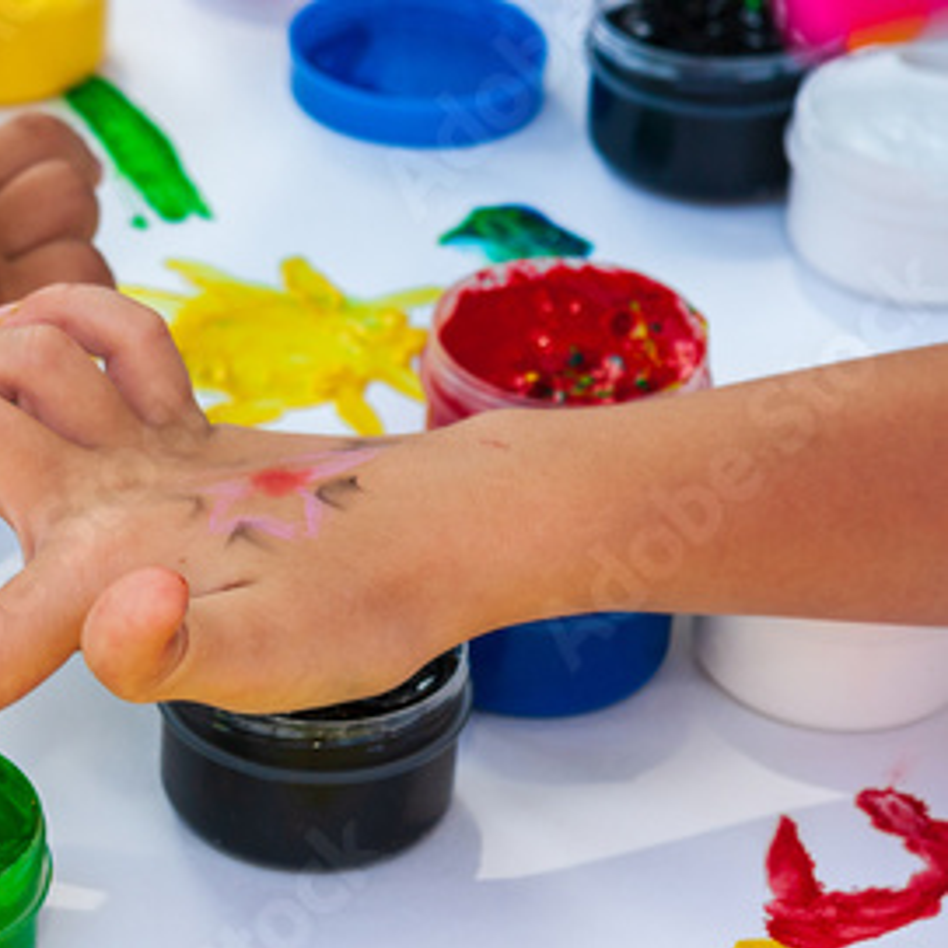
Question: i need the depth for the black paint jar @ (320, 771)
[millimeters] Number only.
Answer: 532

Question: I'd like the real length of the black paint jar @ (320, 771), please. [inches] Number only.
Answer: 1.6

